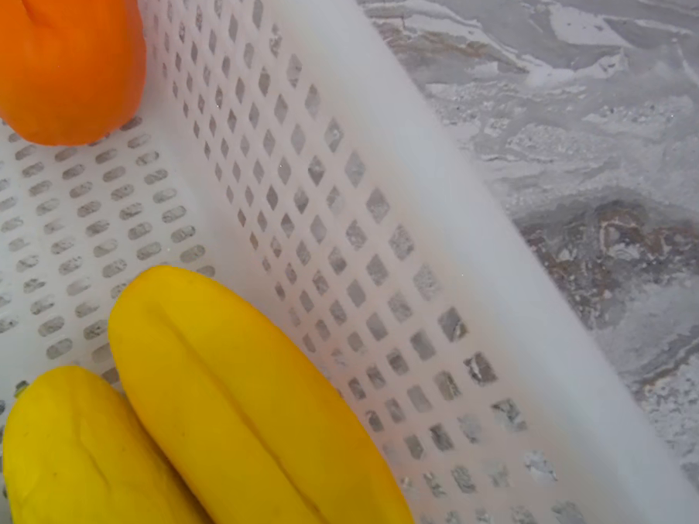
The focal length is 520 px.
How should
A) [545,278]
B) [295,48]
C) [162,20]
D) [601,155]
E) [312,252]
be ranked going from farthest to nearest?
[601,155] > [162,20] > [312,252] > [295,48] > [545,278]

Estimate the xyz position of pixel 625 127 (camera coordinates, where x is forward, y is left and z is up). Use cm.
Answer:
(26.6, -11.5, 5.4)

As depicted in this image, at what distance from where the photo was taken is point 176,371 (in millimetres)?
148

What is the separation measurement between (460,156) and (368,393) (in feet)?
0.24

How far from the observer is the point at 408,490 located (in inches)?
6.45

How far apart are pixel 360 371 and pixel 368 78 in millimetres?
80

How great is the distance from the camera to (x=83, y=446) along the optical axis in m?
0.14

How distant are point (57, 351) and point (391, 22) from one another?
21.0cm

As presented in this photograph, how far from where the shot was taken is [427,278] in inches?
4.92

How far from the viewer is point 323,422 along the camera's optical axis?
0.484 ft

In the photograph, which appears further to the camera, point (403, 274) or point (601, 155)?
point (601, 155)

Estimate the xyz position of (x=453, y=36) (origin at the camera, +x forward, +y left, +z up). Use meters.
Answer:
(0.270, -0.045, 0.100)

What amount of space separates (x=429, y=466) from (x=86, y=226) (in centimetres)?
15.6

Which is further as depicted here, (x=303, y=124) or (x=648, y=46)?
(x=648, y=46)

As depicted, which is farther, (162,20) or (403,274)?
(162,20)

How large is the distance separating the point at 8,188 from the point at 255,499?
165 millimetres

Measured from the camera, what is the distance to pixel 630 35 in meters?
0.28

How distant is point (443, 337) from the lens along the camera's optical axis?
12.5 cm

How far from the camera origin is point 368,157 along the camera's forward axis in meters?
0.12

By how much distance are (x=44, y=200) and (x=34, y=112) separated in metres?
0.04

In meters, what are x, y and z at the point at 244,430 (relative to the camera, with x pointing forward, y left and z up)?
(0.143, 0.030, -0.045)

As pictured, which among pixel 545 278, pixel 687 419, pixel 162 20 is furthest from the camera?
pixel 687 419

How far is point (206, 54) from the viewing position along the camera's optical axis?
0.18 m
